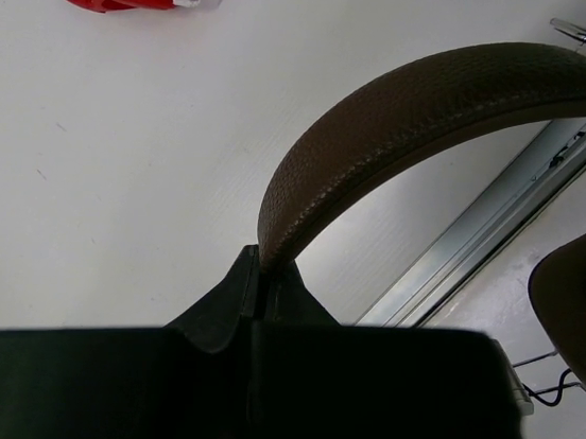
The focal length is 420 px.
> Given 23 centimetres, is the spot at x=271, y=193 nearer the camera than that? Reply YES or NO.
YES
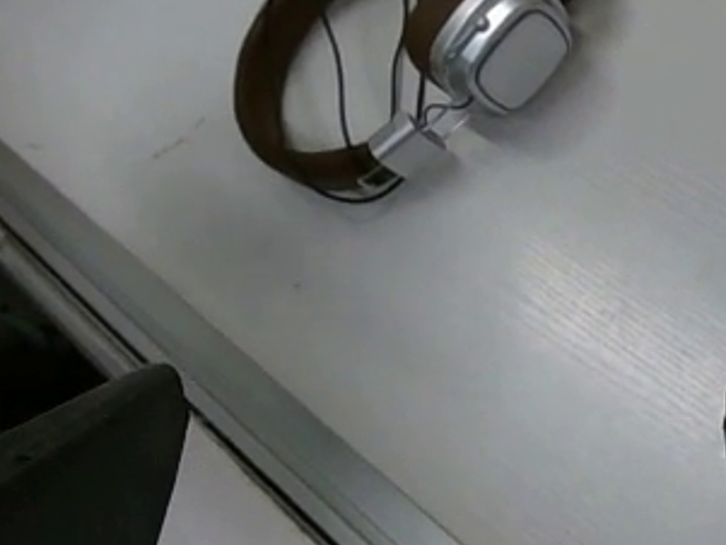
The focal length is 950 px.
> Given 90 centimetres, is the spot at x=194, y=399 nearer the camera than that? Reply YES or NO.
YES
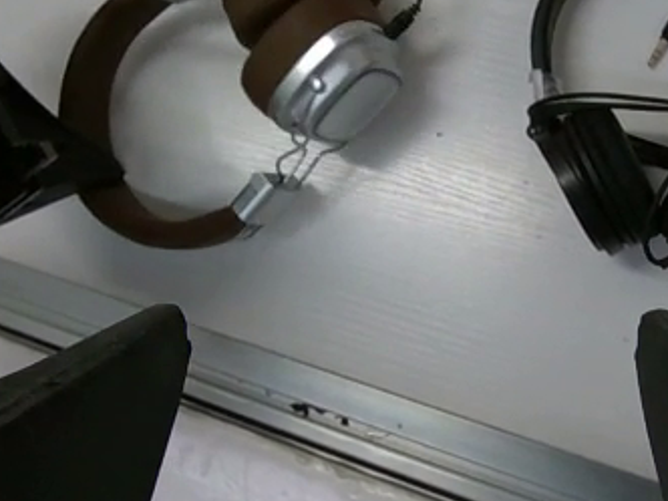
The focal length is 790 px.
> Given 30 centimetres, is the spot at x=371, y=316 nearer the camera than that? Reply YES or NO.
NO
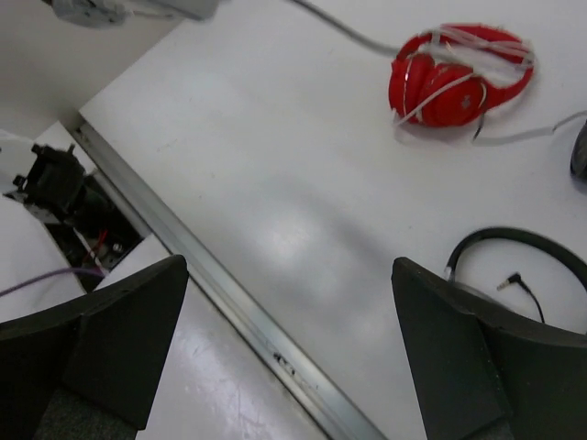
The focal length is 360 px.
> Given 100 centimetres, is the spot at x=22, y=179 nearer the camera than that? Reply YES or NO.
YES
